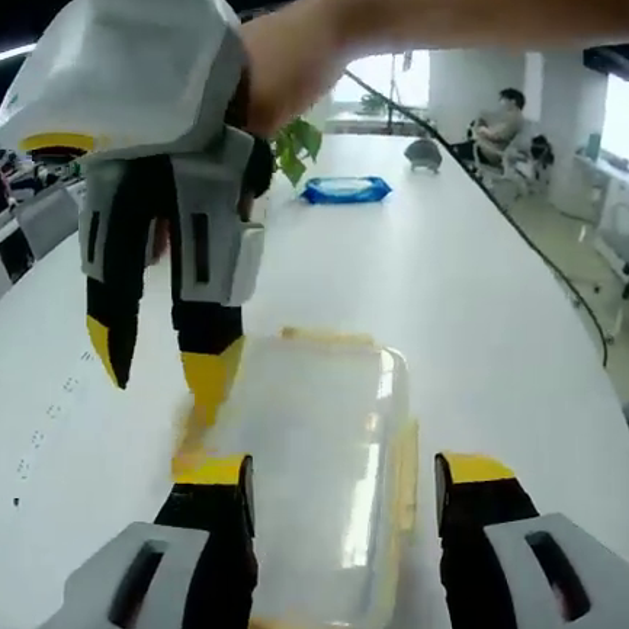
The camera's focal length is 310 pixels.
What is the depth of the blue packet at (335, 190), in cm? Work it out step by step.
Actual size ≈ 18.4 cm
Endpoints: (302, 190), (390, 190)
Size in pixels = 390 − 302 = 88 px
Distance from the camera = focal length × actual size / size in pixels = 310 × 18.4 / 88 = 64.8 cm
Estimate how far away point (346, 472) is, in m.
0.200
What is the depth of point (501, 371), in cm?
26.4
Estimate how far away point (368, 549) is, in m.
0.154
